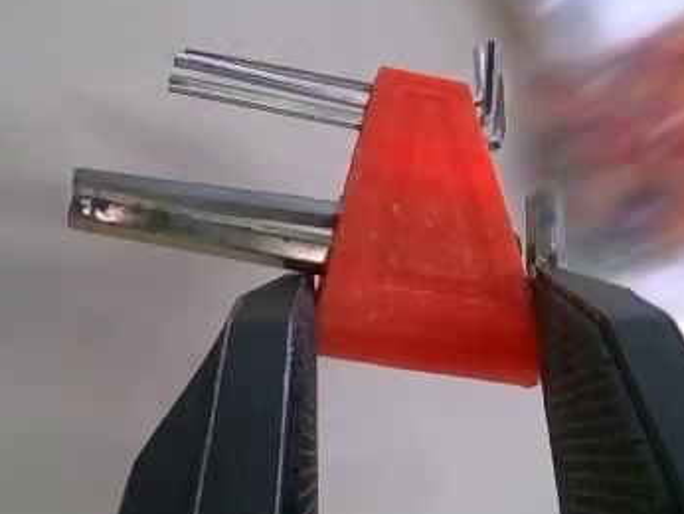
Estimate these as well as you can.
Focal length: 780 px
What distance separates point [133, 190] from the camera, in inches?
3.9 in
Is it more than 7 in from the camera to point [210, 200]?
Nope
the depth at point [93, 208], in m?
0.098 m
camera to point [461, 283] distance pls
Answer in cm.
9.6 cm
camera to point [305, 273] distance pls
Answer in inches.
3.9 in
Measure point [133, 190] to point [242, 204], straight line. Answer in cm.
1.4 cm
